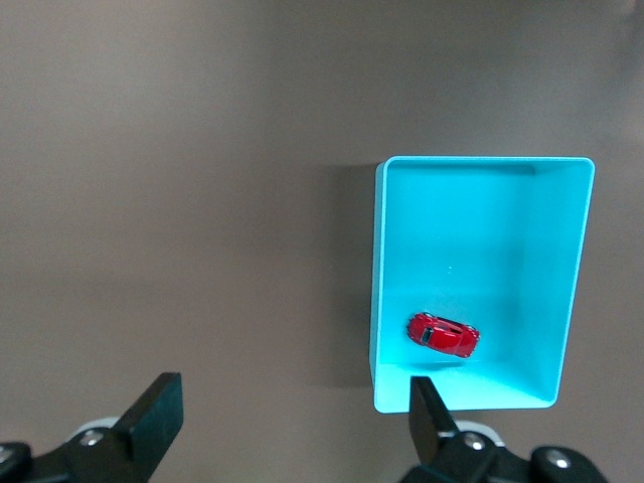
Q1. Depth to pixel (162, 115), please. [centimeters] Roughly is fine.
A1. 48 cm

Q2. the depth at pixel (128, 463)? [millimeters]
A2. 95 mm

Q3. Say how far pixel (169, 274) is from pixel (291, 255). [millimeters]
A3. 167 mm

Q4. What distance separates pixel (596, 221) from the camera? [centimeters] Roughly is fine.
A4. 53 cm

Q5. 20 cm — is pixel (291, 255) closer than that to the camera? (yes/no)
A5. no

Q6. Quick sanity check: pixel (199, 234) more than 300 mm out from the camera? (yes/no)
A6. yes

